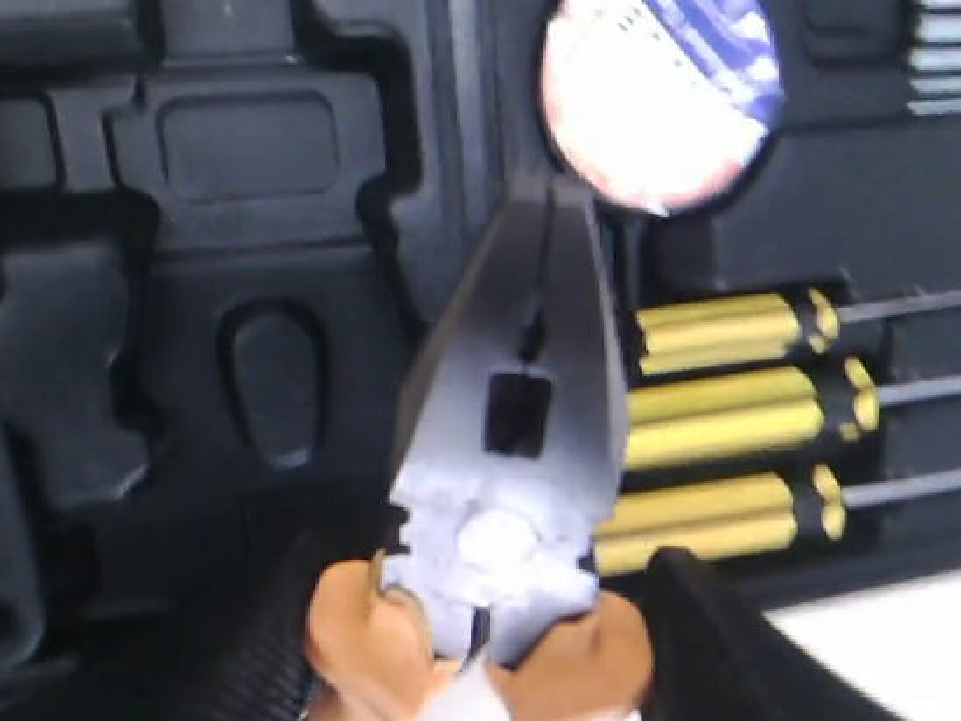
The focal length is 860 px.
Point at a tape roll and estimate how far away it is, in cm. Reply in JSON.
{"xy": [659, 90], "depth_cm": 18.3}
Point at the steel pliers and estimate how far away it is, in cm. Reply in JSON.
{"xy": [508, 455], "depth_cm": 9.7}
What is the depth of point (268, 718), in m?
0.096
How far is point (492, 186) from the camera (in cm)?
18.3
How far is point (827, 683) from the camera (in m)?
0.083
